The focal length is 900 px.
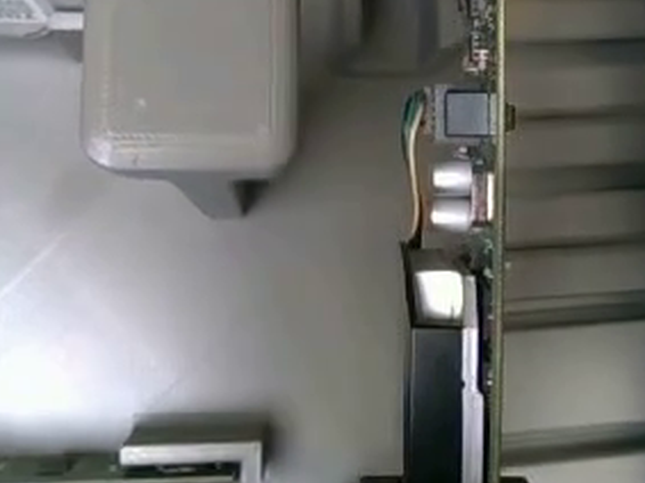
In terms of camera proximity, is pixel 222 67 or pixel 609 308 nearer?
pixel 222 67

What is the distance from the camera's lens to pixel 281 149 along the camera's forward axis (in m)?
0.120

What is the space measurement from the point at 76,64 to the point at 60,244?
2.01 inches

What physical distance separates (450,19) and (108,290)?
125 mm

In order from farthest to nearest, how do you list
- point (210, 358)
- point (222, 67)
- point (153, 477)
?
point (210, 358) > point (153, 477) > point (222, 67)

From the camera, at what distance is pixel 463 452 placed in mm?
138

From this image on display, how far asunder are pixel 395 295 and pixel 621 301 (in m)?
0.071

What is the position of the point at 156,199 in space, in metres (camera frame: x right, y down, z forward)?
(-0.046, -0.012, 0.256)

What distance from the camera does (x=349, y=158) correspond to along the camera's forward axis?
26.0 cm

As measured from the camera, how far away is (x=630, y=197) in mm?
272

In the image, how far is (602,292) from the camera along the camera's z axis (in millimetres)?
271

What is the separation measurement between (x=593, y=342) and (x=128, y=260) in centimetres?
13.9

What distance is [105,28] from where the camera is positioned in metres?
0.118

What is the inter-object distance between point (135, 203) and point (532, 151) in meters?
0.119

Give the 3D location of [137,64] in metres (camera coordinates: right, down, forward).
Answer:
(-0.024, -0.023, 0.118)

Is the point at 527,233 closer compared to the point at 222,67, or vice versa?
the point at 222,67

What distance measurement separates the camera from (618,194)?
272 millimetres

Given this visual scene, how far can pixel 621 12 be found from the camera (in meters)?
0.273

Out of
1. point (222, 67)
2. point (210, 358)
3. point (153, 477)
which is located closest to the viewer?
point (222, 67)

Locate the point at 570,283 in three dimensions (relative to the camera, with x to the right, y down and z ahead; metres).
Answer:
(0.076, 0.013, 0.271)

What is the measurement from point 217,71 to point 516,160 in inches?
6.70

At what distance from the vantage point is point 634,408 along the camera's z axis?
0.888ft

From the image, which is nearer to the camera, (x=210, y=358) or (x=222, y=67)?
(x=222, y=67)
